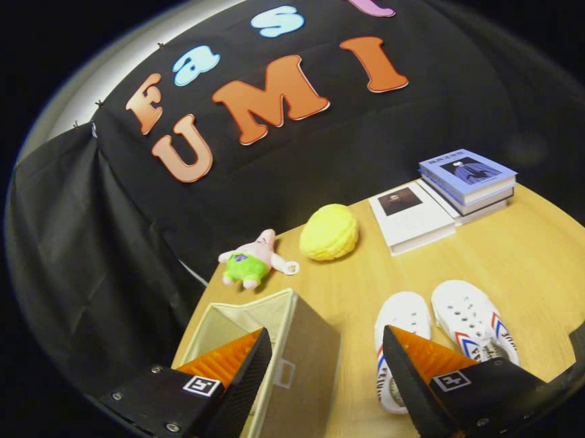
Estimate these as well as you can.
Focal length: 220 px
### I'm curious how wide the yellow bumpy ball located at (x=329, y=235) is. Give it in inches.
5.1 in.

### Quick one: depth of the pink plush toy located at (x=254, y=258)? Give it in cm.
58.2 cm.

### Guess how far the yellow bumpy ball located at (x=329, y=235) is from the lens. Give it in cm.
49.9 cm.

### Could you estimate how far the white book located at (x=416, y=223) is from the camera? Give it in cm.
46.4 cm.

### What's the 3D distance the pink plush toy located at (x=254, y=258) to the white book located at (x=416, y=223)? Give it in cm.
42.7 cm.

